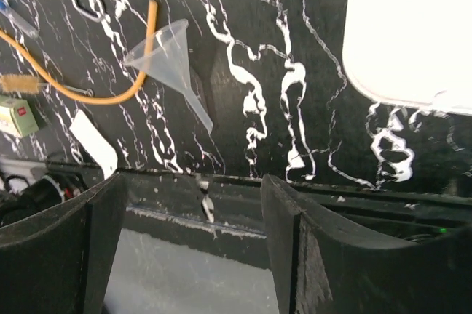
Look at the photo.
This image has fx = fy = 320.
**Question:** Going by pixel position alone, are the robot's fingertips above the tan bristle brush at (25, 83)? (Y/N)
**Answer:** N

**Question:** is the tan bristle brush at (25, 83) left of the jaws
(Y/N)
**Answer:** Y

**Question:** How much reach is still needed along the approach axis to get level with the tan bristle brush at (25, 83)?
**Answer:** 28.4 cm

